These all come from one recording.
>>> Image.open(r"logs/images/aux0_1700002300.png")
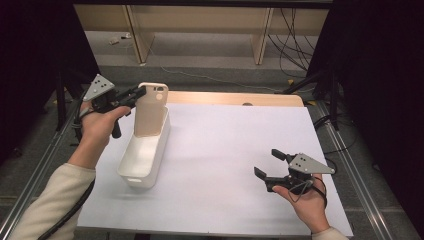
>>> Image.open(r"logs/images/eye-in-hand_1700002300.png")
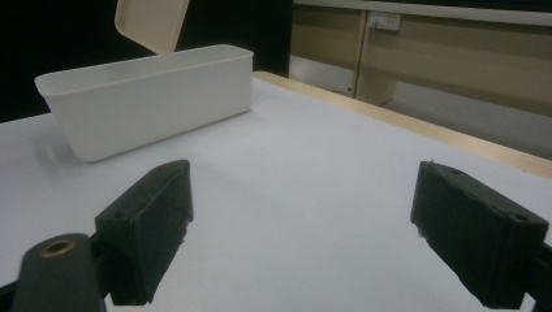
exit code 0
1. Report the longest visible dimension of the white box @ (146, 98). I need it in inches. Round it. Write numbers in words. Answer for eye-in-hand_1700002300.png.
ten inches
